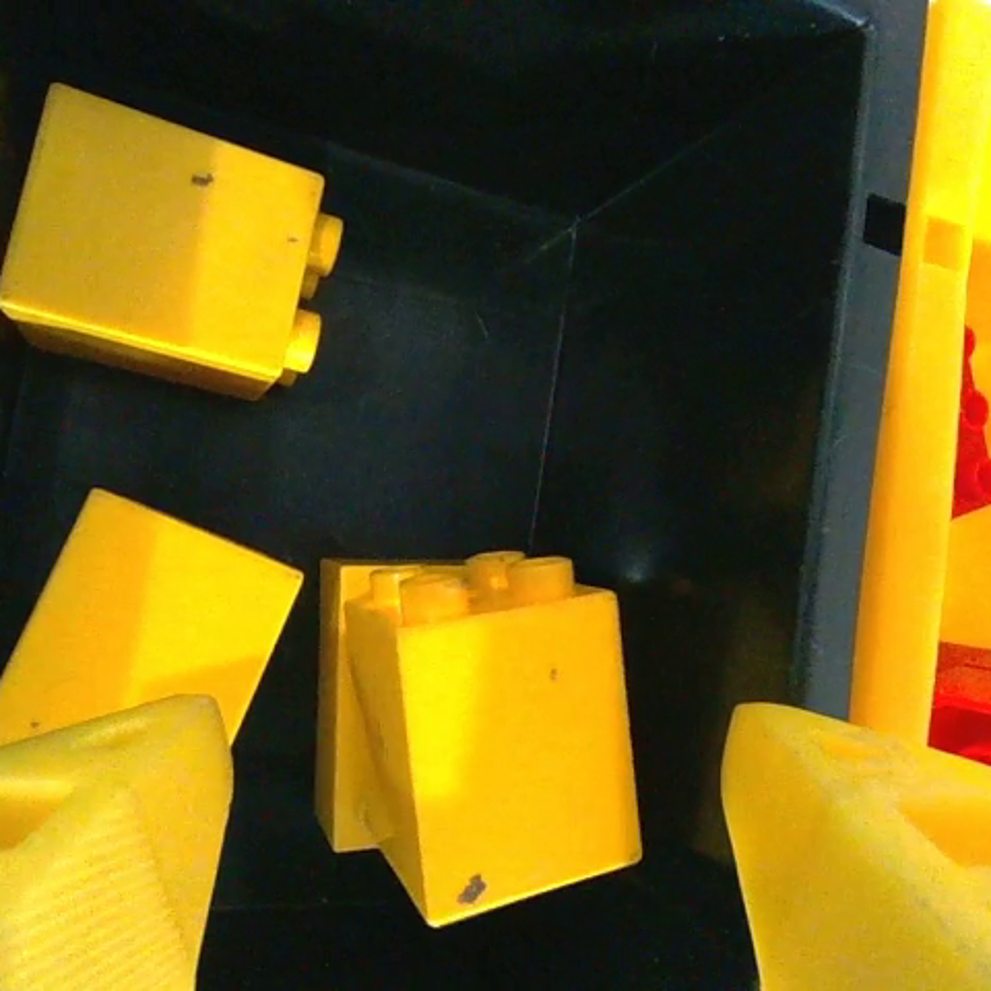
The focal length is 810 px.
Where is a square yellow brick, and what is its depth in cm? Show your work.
Position in the image: (504, 723)
Edge pixels: (474, 558), (508, 903)
Span in pixels = √((508 - 474)² + (903 - 558)²) = 347 px
Actual span ≈ 4.6 cm
Distance = focal length × actual span / span in pixels = 810 × 4.6 / 347 = 10.7 cm
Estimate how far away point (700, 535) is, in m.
0.119
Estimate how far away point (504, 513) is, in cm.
16.6
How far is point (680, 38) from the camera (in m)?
0.111
